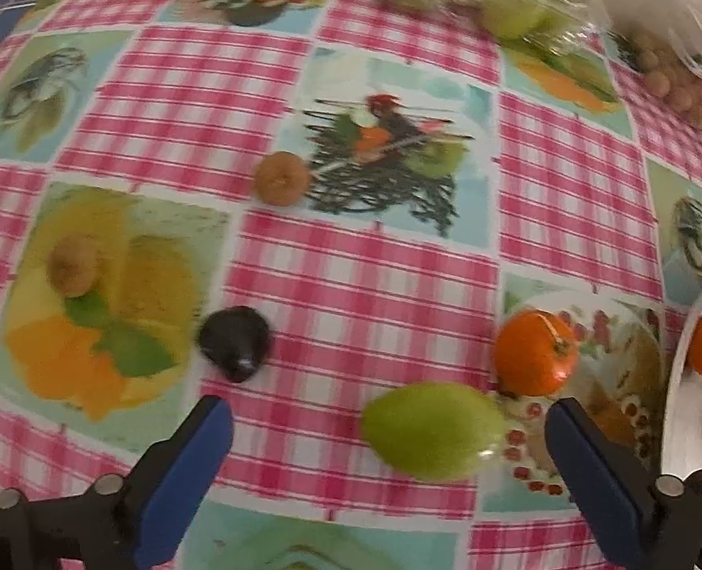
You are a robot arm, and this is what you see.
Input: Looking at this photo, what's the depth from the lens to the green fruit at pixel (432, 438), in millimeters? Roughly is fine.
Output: ~129 millimeters
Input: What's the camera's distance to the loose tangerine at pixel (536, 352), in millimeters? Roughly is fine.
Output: ~146 millimeters
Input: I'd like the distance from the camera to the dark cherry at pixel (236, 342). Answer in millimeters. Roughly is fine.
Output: ~144 millimeters
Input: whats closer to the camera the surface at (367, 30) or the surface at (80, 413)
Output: the surface at (80, 413)
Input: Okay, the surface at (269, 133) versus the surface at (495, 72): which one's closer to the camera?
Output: the surface at (269, 133)
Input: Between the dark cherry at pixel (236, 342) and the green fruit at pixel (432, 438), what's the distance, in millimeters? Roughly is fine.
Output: ~77 millimeters
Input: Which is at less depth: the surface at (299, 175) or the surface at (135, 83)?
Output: the surface at (299, 175)
